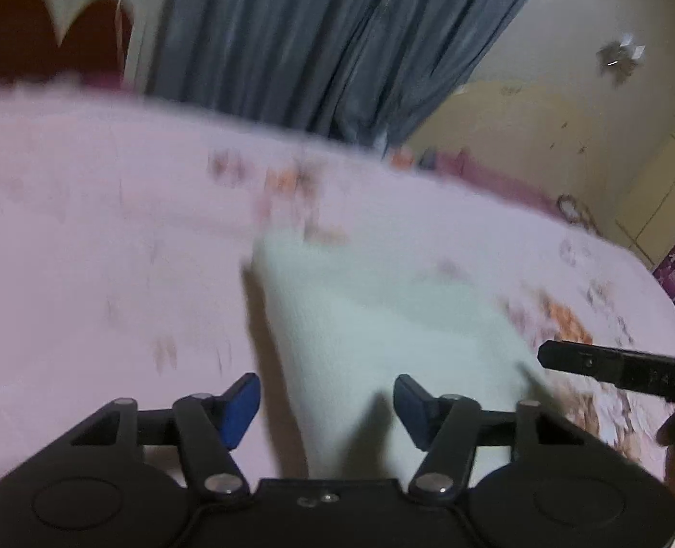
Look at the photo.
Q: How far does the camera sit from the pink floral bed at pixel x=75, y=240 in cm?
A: 20 centimetres
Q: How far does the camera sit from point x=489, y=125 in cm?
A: 163 centimetres
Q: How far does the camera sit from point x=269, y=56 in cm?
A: 124 centimetres
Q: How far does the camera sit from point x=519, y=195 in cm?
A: 177 centimetres
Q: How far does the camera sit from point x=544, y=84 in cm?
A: 150 centimetres
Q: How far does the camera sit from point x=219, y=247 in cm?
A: 26 centimetres
